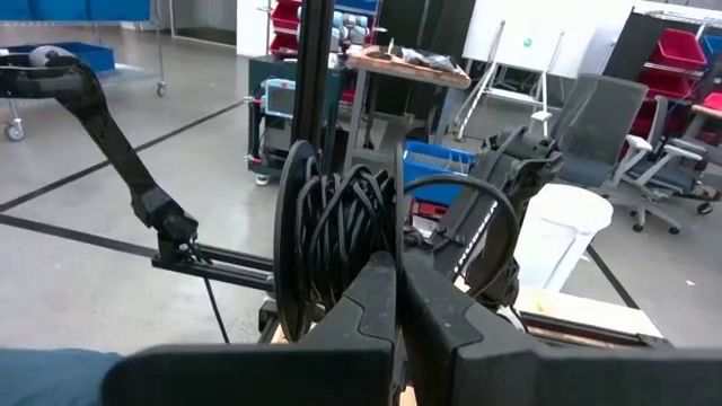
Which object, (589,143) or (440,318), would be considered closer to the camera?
(440,318)

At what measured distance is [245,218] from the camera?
89.32 inches

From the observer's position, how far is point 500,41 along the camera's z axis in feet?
14.36

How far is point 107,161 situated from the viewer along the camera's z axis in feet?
8.66

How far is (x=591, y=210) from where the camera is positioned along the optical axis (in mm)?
1700

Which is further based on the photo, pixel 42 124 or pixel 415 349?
pixel 42 124

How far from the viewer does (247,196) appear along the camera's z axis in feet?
8.22

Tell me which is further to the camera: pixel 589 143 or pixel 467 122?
pixel 467 122

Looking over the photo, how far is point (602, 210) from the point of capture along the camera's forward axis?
1.71 metres

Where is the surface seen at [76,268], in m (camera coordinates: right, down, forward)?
(-1.339, 0.300, 1.688)

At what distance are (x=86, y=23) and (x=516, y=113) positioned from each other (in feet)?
15.56

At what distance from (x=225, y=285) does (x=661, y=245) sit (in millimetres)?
3229

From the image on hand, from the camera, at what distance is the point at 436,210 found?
2.22m

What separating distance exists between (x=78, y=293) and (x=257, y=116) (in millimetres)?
1446

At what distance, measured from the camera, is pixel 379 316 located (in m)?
0.07

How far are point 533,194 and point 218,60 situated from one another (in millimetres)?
6391

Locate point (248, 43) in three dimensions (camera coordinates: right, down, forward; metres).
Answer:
(-1.756, -2.489, 5.598)
